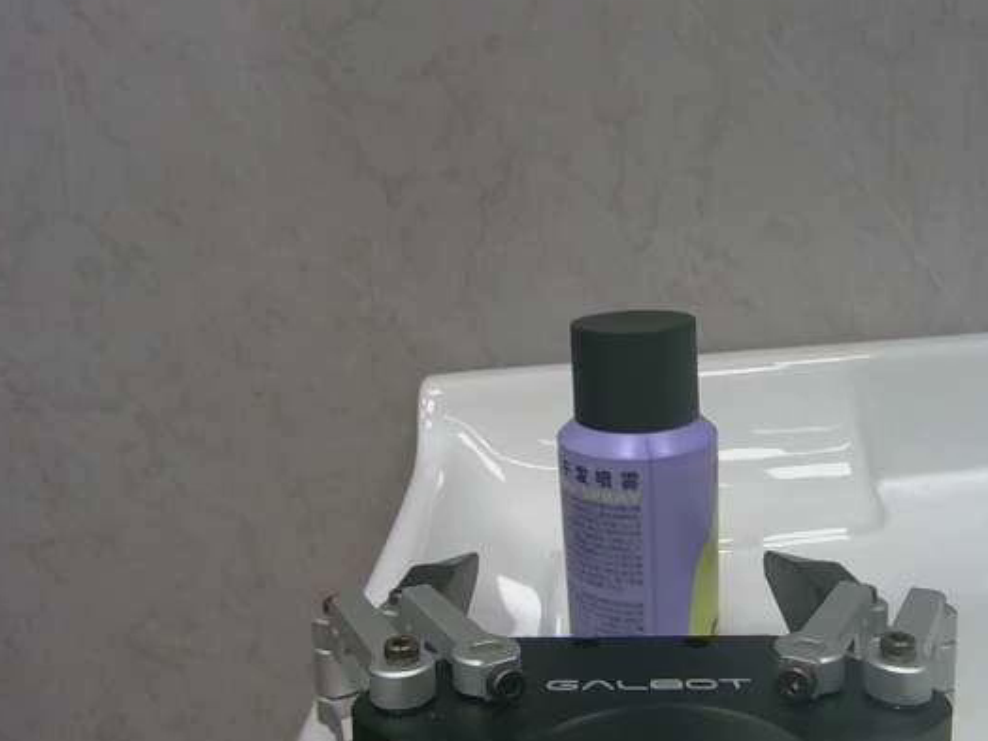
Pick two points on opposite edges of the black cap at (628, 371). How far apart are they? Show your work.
Actual size ≈ 3.2 cm
Edges: (574, 373), (697, 369)
Size in the image = sqrt((697 - 574)^2 + (373 - 369)^2) = 123 px
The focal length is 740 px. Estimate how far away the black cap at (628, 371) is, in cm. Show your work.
Depth = focal length * actual size / size in the image = 740 * 3.2 / 123 = 19.3 cm
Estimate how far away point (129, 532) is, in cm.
39.8
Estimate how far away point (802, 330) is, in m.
0.385
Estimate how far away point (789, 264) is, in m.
0.375
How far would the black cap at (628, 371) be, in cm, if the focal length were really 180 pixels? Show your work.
Depth = focal length * actual size / size in the image = 180 * 3.2 / 123 = 4.7 cm
